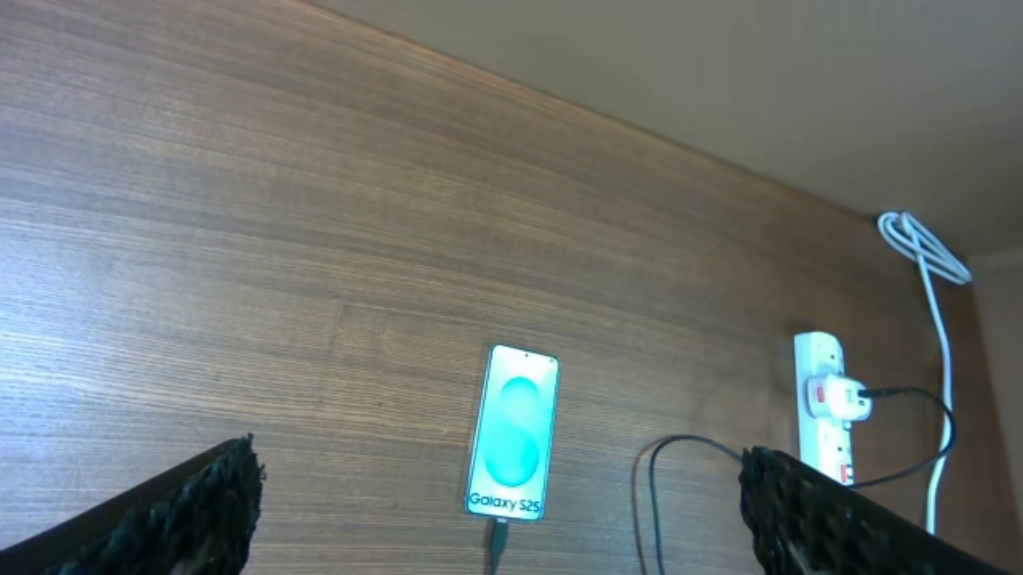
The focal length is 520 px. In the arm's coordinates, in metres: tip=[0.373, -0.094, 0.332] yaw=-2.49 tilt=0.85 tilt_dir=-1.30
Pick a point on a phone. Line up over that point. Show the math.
Phone: pixel (509, 465)
Spot straight below the gripper: (337, 457)
Offset right in the picture ≈ 0.143 m
Offset up in the picture ≈ -0.006 m
Picture right, in the arm's axes = (cos(yaw), sin(yaw)) = (cos(-2.49), sin(-2.49)) = (-0.795, -0.606)
Picture up, in the arm's axes = (-sin(yaw), cos(yaw)) = (0.606, -0.795)
Move = offset right · picture right + offset up · picture up = 0.143 · (-0.795, -0.606) + (-0.006) · (0.606, -0.795) = (-0.117, -0.082) m
Goal = tip + move = (0.373, -0.094) + (-0.117, -0.082) = (0.256, -0.176) m
Distance to move = √((-0.117)² + (-0.082)²) = 0.143 m
Lined up before the move (within 0.02 m)? 0.143 ≥ 0.02, so no
